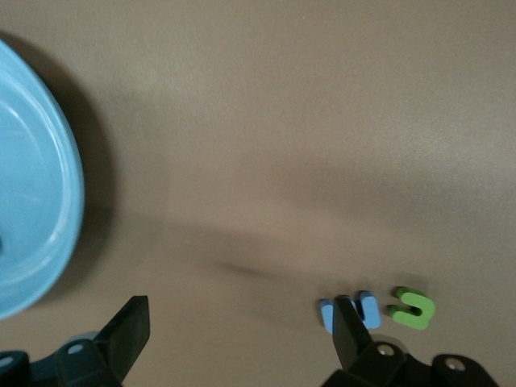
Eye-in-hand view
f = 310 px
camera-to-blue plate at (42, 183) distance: 206 mm.
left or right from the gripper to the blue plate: Left.
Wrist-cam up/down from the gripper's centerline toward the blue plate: Up.
